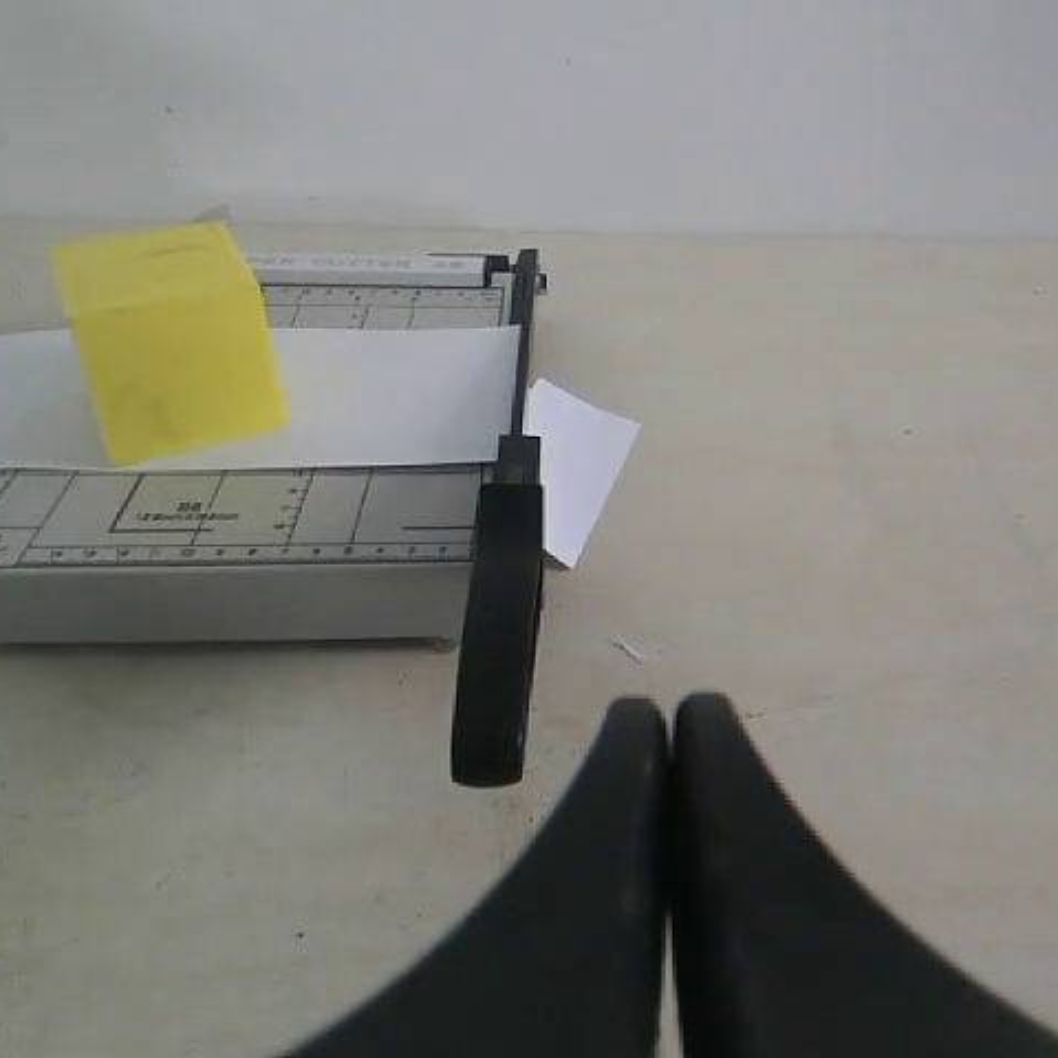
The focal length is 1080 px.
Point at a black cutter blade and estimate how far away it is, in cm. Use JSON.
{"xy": [501, 596], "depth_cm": 28.5}
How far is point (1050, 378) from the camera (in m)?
0.542
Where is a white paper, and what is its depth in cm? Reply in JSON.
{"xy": [384, 397], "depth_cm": 43.2}
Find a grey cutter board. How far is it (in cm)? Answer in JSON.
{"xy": [214, 541], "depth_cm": 35.8}
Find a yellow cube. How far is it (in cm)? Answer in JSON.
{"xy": [168, 340], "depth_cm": 37.1}
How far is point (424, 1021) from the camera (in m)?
0.062
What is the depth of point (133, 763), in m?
0.330
